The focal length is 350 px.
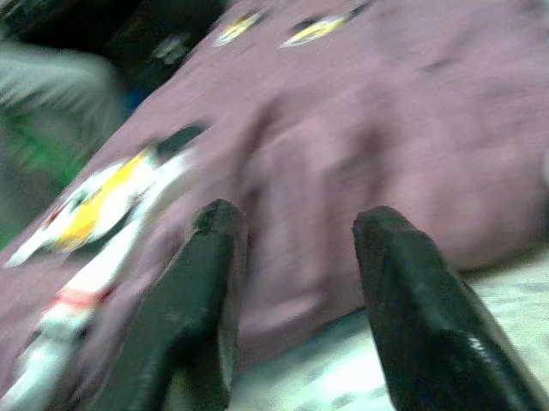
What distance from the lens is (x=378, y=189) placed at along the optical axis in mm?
155

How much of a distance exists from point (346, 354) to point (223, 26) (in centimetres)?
86.9

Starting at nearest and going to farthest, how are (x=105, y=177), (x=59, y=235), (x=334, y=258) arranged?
(x=334, y=258) → (x=59, y=235) → (x=105, y=177)

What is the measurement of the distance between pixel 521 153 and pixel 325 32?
0.388 metres

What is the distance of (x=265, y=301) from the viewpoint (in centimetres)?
14.9

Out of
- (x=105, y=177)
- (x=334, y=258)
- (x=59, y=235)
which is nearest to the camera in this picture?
(x=334, y=258)

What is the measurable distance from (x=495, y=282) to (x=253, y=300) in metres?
0.110

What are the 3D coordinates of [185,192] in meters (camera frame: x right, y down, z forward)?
(-0.038, -0.005, 0.149)

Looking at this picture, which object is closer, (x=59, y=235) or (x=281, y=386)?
(x=281, y=386)

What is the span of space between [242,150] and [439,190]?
9.1cm

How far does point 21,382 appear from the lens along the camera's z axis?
5.67 inches

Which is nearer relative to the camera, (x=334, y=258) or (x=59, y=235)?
(x=334, y=258)

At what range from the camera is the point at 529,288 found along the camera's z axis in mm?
151

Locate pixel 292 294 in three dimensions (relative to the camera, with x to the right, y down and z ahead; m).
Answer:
(0.008, 0.038, 0.148)

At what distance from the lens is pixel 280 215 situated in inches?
5.83

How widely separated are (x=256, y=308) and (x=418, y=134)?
11.3 cm

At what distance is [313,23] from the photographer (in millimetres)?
545

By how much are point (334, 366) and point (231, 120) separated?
13.0 centimetres

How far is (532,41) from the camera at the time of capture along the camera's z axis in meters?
0.225

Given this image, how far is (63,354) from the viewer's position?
144mm

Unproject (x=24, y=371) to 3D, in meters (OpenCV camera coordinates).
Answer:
(-0.101, 0.068, 0.144)

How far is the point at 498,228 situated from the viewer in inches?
5.73

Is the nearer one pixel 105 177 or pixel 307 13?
pixel 105 177
